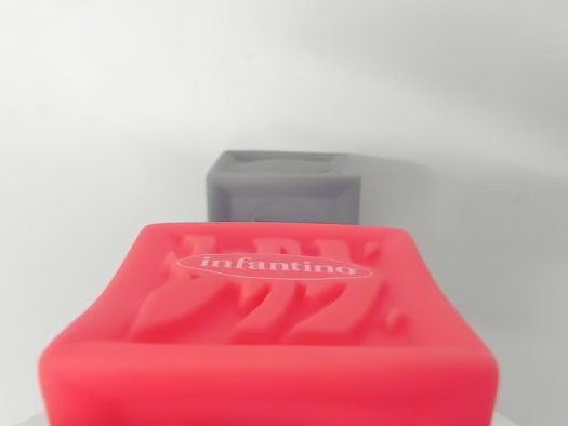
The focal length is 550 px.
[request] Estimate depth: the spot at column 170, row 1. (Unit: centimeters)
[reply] Around 22.2 cm.
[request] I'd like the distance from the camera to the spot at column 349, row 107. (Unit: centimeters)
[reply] Depth: 23.1 cm.
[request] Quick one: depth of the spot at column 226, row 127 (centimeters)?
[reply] Roughly 23.3 cm.
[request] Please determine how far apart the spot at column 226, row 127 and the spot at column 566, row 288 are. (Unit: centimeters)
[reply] I get 17.0 cm.
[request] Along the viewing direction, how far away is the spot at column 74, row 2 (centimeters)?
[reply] The spot at column 74, row 2 sits about 22.2 cm away.
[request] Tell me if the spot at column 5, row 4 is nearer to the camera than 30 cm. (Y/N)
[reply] Y.
